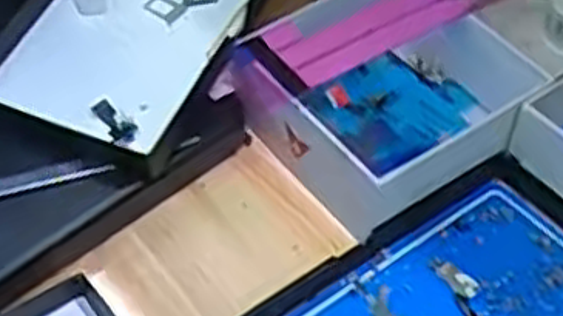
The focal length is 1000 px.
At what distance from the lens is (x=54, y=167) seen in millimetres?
426

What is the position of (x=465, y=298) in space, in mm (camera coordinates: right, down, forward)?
(74, 57, 414)

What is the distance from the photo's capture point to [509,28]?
530mm

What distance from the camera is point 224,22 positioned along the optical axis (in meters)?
0.48

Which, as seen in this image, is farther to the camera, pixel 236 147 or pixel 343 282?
pixel 236 147

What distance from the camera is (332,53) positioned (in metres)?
0.45

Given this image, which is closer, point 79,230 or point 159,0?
point 79,230

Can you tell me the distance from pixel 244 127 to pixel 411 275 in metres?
0.11

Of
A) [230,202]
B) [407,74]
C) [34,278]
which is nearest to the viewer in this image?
[34,278]

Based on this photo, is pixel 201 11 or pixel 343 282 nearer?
pixel 343 282

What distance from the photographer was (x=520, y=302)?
1.350 ft

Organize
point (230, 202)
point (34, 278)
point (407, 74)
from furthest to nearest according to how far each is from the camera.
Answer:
point (407, 74) > point (230, 202) > point (34, 278)

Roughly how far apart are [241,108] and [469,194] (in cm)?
11.0

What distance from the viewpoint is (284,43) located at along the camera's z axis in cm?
44.6

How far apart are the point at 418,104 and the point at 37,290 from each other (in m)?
0.20

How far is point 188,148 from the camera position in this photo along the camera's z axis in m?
0.44

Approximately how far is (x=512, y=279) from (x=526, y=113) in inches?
2.84

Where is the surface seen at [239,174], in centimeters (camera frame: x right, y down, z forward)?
(-1.9, 0.8, 46.1)

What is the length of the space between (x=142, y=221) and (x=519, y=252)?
0.526ft

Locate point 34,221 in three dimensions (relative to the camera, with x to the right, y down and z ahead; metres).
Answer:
(-0.103, 0.027, 0.410)

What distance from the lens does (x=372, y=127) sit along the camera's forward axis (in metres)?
0.47

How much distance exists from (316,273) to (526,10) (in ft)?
0.70

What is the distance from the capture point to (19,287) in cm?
40.0
